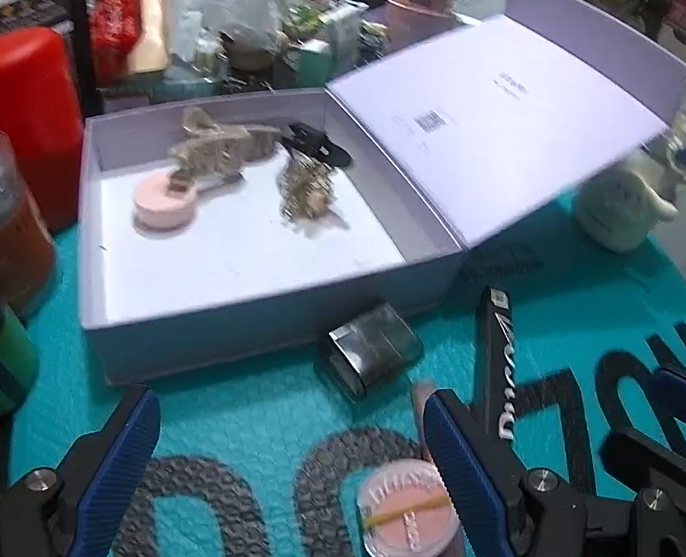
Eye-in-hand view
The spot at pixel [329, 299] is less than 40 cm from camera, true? yes
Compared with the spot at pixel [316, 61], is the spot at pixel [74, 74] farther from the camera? no
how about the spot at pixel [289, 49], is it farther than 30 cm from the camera yes
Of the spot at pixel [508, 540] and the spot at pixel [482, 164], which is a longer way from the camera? the spot at pixel [482, 164]
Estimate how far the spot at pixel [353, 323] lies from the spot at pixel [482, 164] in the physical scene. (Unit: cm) about 14.8 cm
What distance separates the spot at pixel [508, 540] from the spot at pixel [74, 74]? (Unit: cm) about 46.1 cm
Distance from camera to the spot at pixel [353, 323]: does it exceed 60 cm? no
